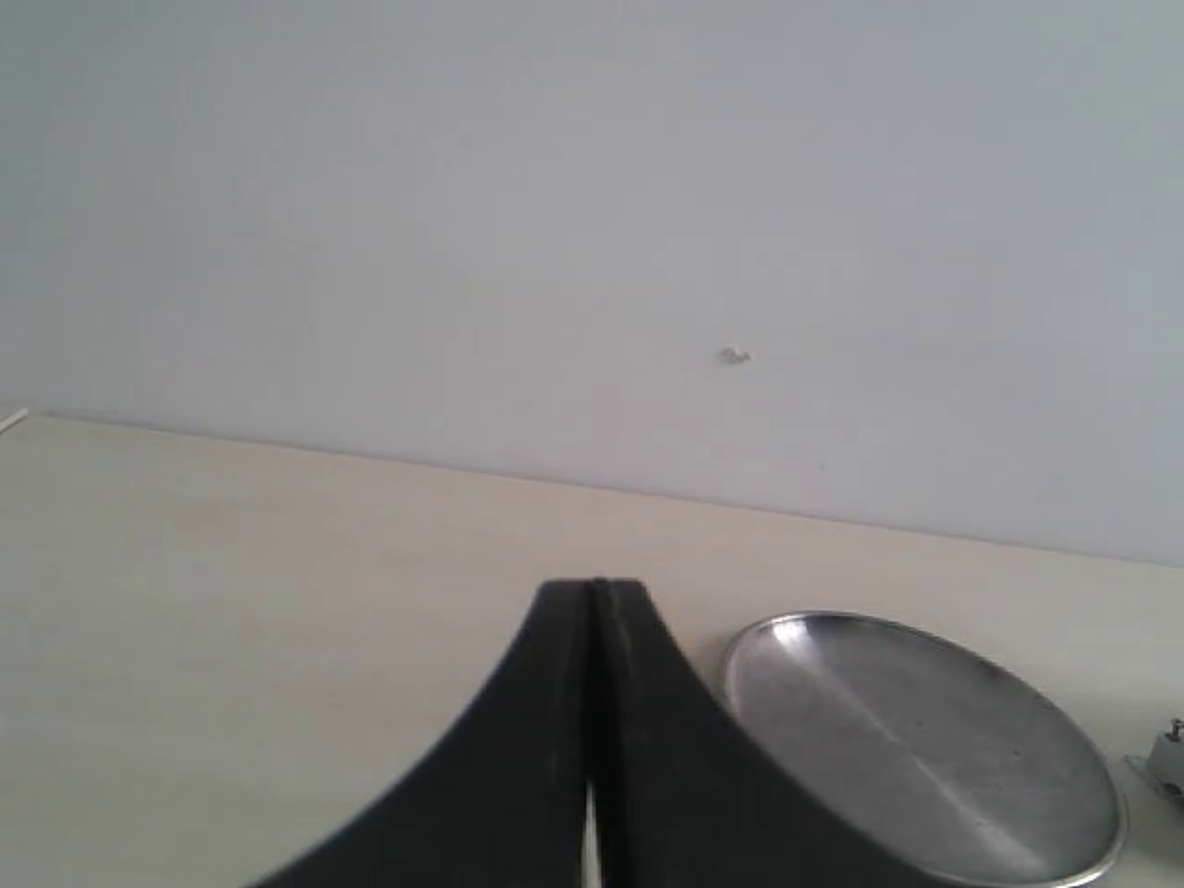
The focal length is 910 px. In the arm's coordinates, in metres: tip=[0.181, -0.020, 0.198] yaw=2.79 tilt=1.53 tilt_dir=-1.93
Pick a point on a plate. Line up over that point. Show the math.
Plate: pixel (927, 761)
Where the gripper would land: below the picture
Gap right in the picture ≈ 0.207 m
Gap up in the picture ≈ 0.256 m
Picture right, in the arm's axes = (cos(yaw), sin(yaw)) = (cos(2.79), sin(2.79)) = (-0.939, 0.344)
Picture up, in the arm's axes = (-sin(yaw), cos(yaw)) = (-0.344, -0.939)
Move = gap right · picture right + gap up · picture up = 0.207 · (-0.939, 0.344) + 0.256 · (-0.344, -0.939) = (-0.282, -0.169) m
Goal = tip + move = (0.181, -0.020) + (-0.282, -0.169) = (-0.101, -0.189) m
Distance to move = √((-0.282)² + (-0.169)²) = 0.329 m
Lined up already (within 0.02 m)? 0.329 ≥ 0.02, so no
